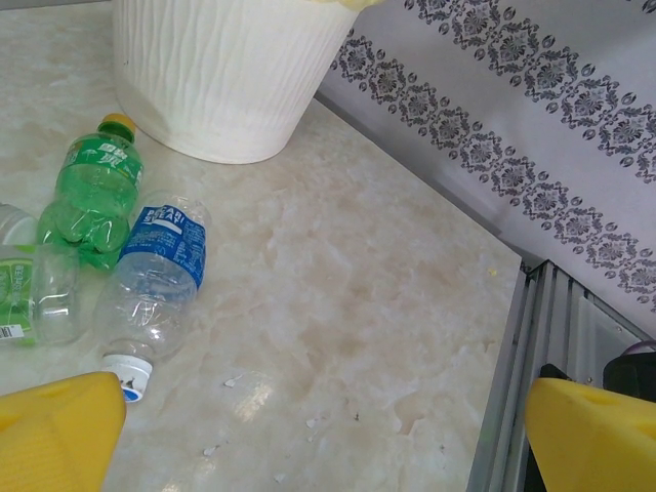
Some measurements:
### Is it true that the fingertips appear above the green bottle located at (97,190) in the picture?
no

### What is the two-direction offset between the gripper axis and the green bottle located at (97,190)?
17.3 cm to the left, 2.2 cm down

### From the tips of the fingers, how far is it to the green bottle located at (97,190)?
~28.5 cm

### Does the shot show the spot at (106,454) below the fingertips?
yes

